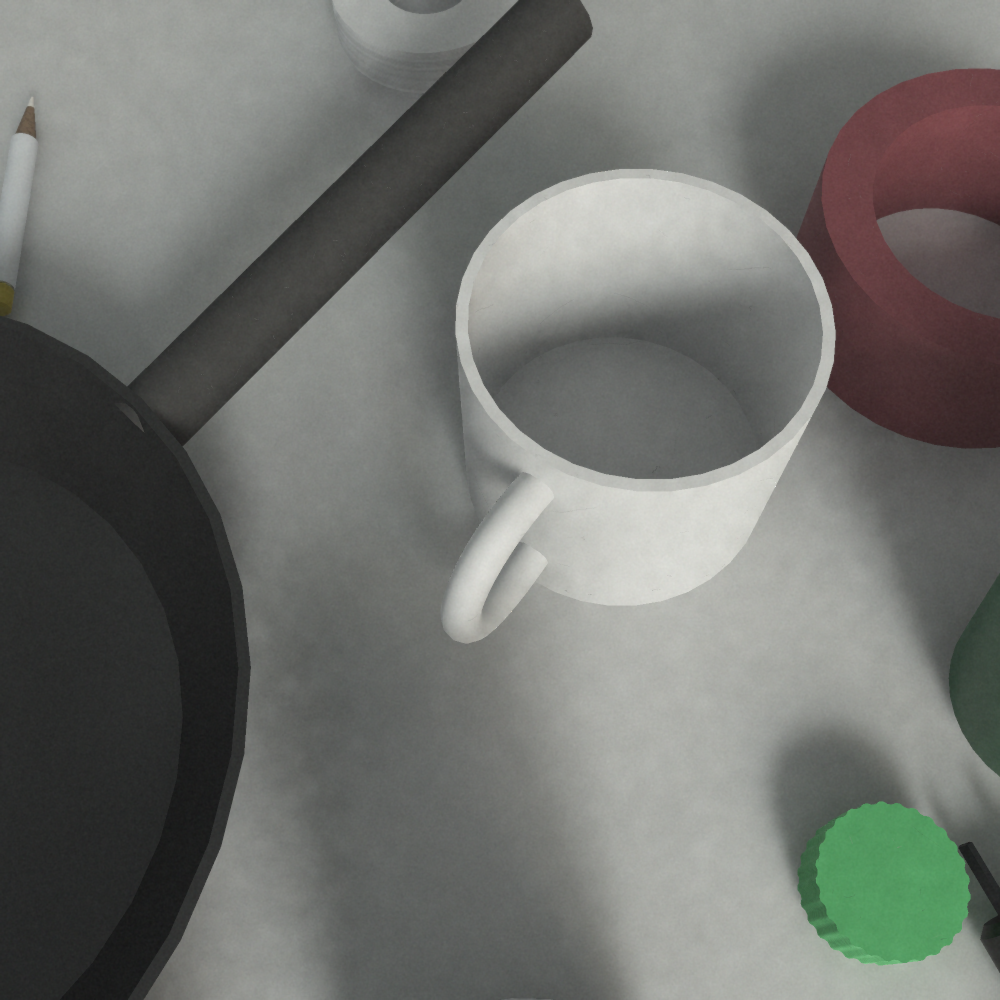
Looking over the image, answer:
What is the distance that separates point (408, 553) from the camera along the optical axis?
0.33 m

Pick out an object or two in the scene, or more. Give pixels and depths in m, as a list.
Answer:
- mug (628, 384): 0.351 m
- pen (16, 203): 0.375 m

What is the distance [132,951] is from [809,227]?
268mm

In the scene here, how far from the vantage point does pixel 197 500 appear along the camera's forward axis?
291mm

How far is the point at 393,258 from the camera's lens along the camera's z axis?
1.231 feet

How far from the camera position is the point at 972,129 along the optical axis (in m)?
0.35

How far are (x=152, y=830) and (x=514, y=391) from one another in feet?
0.53

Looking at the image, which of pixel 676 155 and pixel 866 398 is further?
pixel 676 155

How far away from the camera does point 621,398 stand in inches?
13.72

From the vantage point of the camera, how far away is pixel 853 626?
32.3 centimetres

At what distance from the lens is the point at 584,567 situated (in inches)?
11.88

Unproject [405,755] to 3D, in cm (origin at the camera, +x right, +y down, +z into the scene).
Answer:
(-2.6, 7.0, 30.9)

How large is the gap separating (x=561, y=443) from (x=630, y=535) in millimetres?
72

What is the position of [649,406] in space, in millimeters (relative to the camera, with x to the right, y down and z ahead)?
(46, -29, 347)

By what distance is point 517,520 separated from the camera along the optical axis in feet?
0.85

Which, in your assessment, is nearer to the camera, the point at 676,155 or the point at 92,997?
the point at 92,997

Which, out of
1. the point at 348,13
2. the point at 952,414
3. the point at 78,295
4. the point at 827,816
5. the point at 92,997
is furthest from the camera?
the point at 348,13

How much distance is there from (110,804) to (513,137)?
0.25 m
